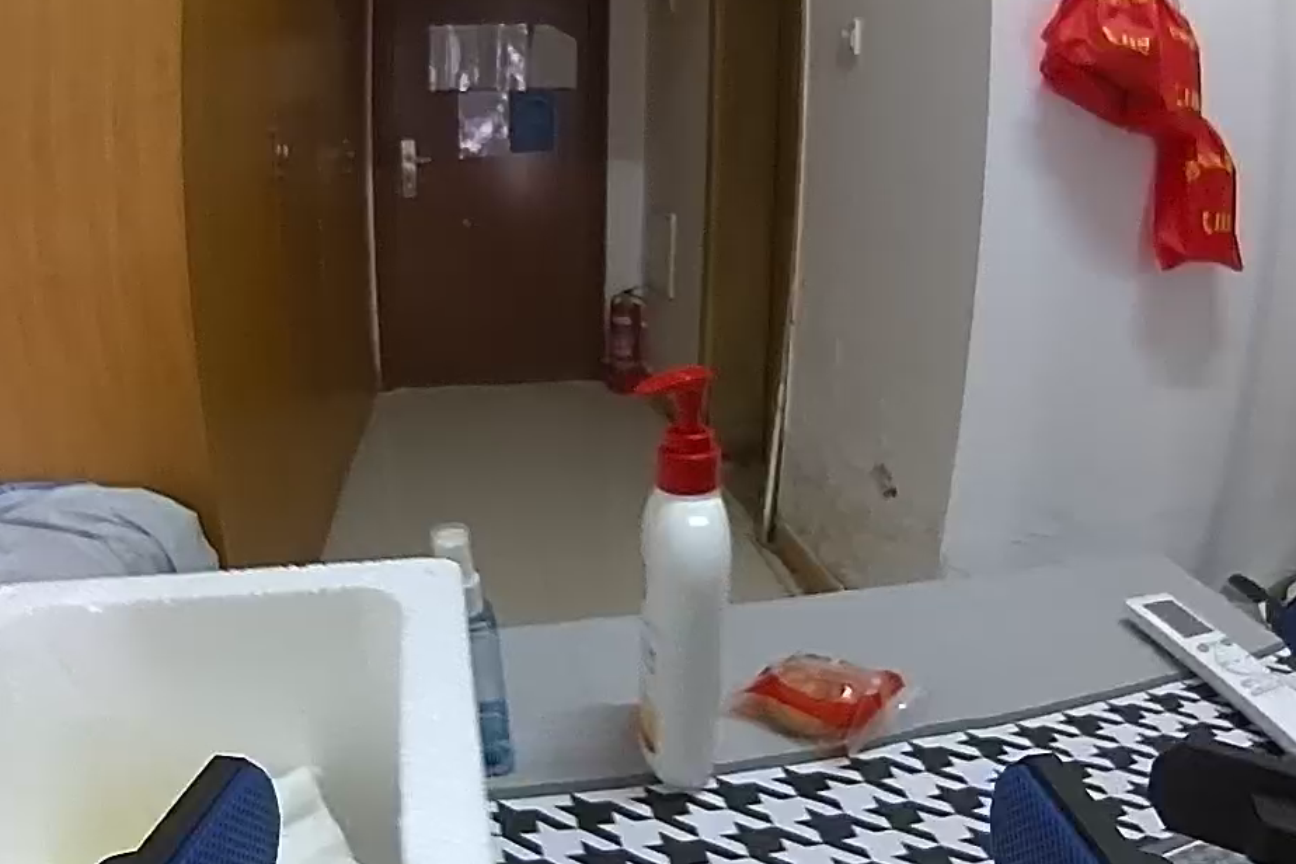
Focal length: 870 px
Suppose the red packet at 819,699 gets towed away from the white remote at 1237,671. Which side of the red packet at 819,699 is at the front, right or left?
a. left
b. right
a
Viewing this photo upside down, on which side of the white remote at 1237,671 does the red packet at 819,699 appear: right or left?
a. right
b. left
a
